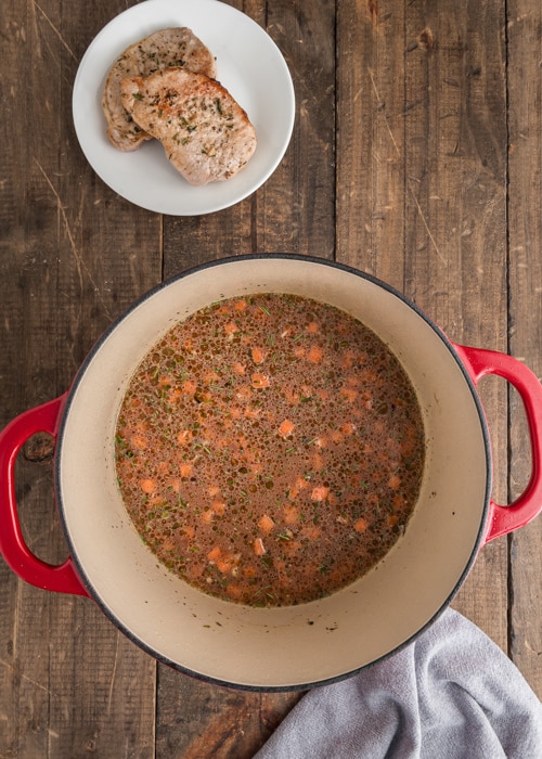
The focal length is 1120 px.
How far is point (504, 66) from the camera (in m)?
0.823
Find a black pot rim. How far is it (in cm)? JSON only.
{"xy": [155, 292], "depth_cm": 68.6}
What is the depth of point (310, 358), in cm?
78.8
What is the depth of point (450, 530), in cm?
75.5
